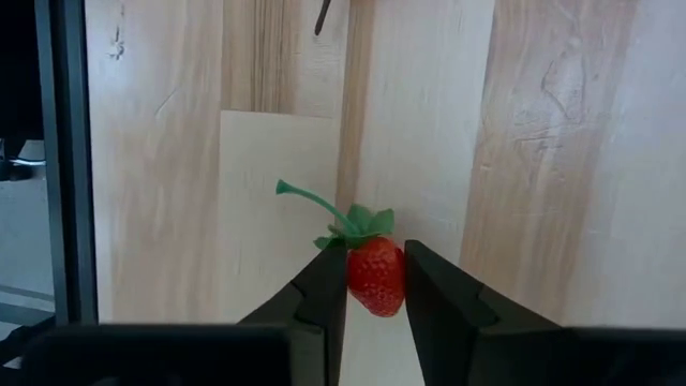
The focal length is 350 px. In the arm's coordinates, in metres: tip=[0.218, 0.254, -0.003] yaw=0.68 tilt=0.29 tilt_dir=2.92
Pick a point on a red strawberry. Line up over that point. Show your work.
Red strawberry: pixel (375, 275)
Going straight down, the gripper lands at: (377, 254)
Error right in the image ~ 0.000 m
Error up in the image ~ -0.004 m
Image right, in the arm's axes = (cos(yaw), sin(yaw)) = (cos(0.68), sin(0.68)) = (0.778, 0.629)
Image up, in the arm's axes = (-sin(yaw), cos(yaw)) = (-0.629, 0.778)
Move = error right * image right + error up * image up = 0.000 * (0.778, 0.629) + (-0.004) * (-0.629, 0.778) = (0.003, -0.003) m
New position = tip + move = (0.218, 0.254) + (0.003, -0.003) = (0.221, 0.251) m
Length of the move = sqrt(0.003**2 + (-0.003)**2) = 0.004 m
Lined up before moving (within 0.02 m)? 0.004 < 0.02, so yes
